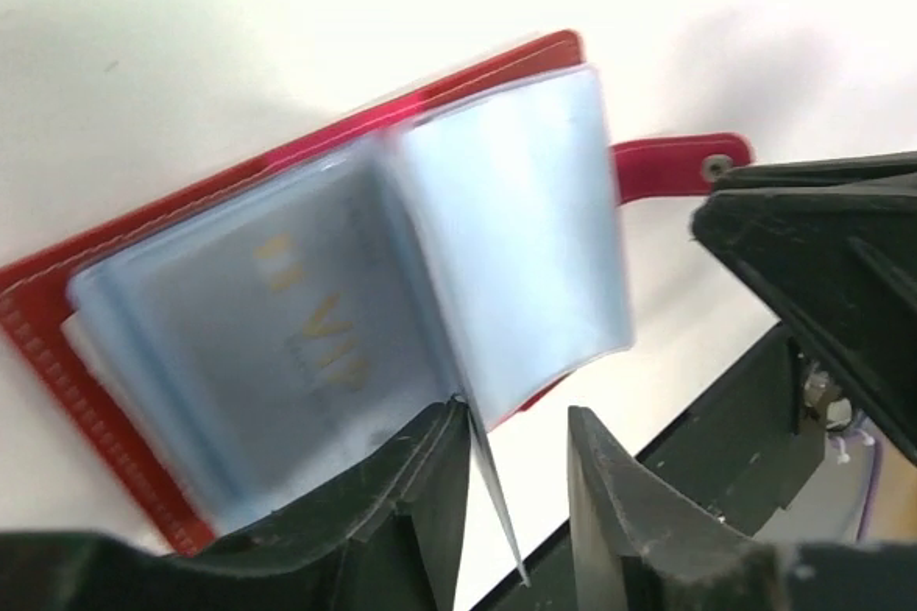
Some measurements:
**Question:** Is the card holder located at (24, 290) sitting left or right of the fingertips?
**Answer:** To bring the tool in line with the card holder located at (24, 290), nudge it left.

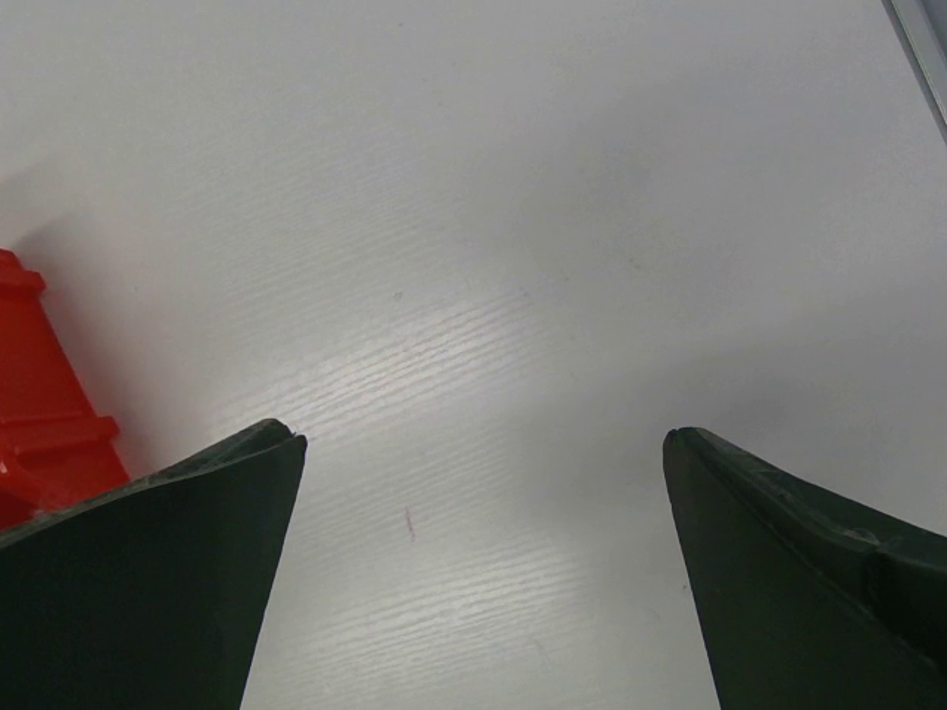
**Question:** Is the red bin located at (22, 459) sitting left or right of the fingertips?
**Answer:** To bring the tool in line with the red bin located at (22, 459), nudge it left.

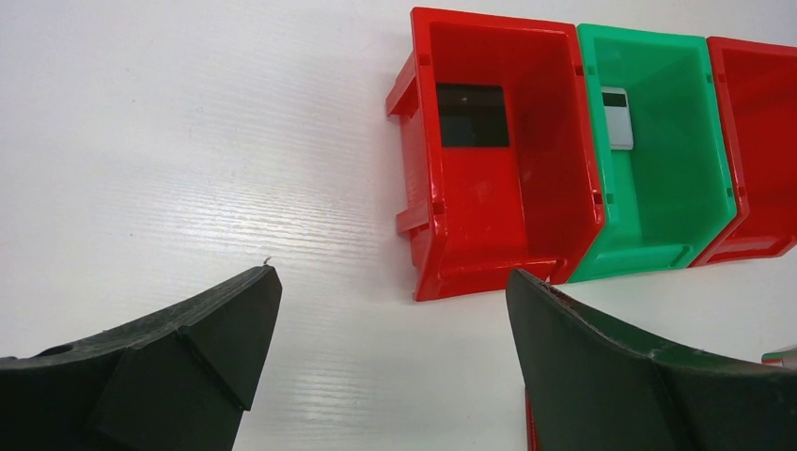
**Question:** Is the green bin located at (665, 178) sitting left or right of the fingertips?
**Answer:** To bring the tool in line with the green bin located at (665, 178), nudge it right.

